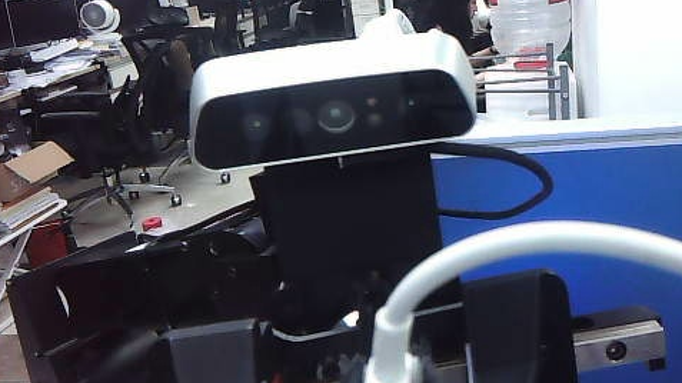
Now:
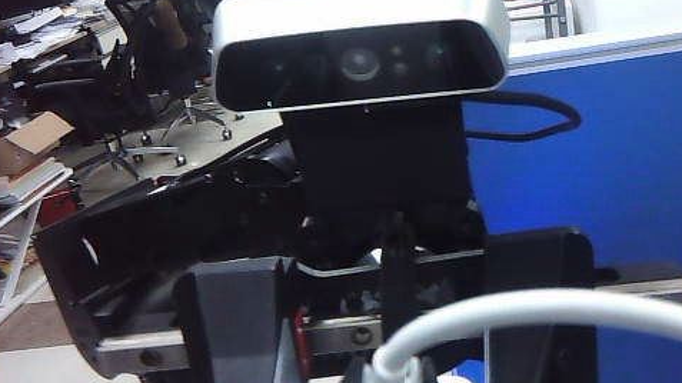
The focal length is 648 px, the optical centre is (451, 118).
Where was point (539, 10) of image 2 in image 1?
[544, 84]
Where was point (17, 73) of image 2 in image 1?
[26, 100]
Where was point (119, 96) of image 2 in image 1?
[123, 131]
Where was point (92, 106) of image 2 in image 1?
[94, 139]
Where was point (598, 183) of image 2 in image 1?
[582, 270]
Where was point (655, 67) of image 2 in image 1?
[645, 159]
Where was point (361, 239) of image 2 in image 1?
moved
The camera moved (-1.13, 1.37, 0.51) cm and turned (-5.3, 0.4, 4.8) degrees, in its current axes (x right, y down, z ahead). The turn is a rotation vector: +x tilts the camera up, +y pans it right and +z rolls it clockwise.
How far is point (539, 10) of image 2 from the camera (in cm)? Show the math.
Same point in image 1: (544, 84)
Lens distortion: small
Without the rotation = (544, 84) rotated by (5.3, -0.4, -4.8) degrees = (535, 16)
Disparity in y = 16 − 10 = 6 px, too small to triangulate
Estimated depth ≈ 206.0 cm
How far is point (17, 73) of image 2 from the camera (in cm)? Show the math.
Same point in image 1: (26, 100)
Lens distortion: small
Without the rotation = (26, 100) rotated by (5.3, -0.4, -4.8) degrees = (15, 76)
Disparity in y = 76 − 73 = 3 px, too small to triangulate
Estimated depth ≈ 341.4 cm
